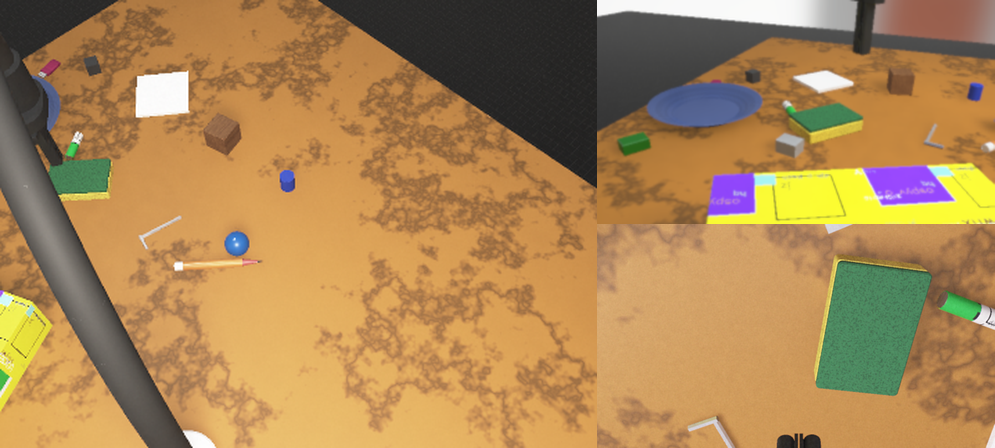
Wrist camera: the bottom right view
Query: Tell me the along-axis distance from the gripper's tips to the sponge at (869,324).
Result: About 11.2 centimetres along the axis.
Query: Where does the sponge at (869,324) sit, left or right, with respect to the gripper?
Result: Right, I think.
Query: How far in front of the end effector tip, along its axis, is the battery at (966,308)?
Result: That'd be 12.4 centimetres.
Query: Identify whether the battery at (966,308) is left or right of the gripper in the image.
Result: Right, no doubt.
